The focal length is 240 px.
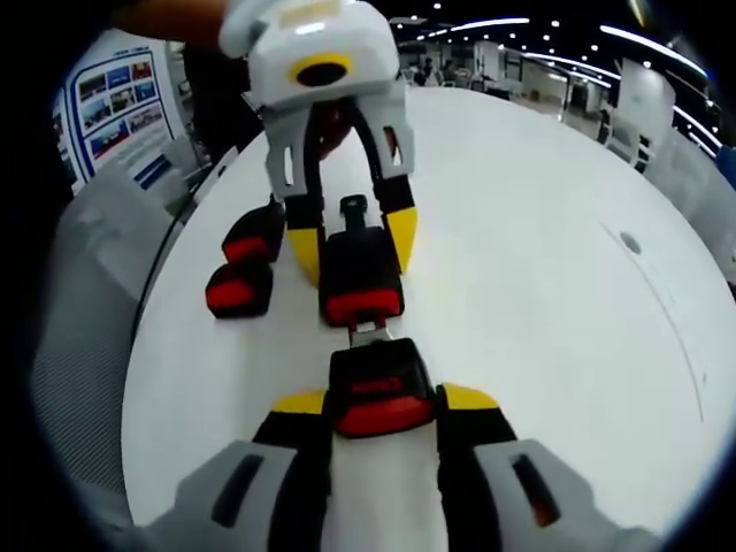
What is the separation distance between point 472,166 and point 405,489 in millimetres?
354

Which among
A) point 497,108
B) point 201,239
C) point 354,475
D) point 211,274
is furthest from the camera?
point 497,108

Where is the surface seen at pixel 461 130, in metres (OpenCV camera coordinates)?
(0.178, -0.319, 0.415)

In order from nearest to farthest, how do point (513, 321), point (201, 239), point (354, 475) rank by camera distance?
point (354, 475) → point (513, 321) → point (201, 239)

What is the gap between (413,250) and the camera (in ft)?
0.631

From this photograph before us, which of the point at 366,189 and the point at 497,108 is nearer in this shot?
the point at 366,189

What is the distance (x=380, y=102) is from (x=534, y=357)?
18.2cm

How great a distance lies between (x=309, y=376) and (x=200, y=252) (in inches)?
8.47

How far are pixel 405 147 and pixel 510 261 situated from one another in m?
0.119

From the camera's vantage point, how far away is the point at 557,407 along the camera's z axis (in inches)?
3.94

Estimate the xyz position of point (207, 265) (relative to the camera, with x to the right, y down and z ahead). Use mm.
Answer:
(-180, -19, 213)

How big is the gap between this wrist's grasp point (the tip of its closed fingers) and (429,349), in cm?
3.8

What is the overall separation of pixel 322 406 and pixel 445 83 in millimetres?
5738

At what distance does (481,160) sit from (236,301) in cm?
35.7

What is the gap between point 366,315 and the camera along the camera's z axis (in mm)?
140

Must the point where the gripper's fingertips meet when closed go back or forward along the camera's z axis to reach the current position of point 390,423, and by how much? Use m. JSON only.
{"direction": "back", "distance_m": 0.029}

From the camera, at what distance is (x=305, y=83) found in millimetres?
92

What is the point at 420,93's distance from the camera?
2.919 ft

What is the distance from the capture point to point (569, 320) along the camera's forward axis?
0.134 m

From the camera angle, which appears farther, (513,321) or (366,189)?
(366,189)

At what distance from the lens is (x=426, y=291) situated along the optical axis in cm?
16.5

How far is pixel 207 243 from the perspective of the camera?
24.0 centimetres

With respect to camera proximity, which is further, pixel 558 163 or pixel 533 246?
pixel 558 163

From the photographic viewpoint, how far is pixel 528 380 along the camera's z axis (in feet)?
0.379

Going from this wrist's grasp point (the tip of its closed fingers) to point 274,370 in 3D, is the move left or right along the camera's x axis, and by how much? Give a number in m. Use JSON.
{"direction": "left", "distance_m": 0.069}

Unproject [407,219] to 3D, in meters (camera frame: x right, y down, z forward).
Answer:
(0.020, -0.041, 0.151)

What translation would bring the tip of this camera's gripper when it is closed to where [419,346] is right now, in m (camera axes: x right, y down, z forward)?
(0.021, -0.024, 0.015)
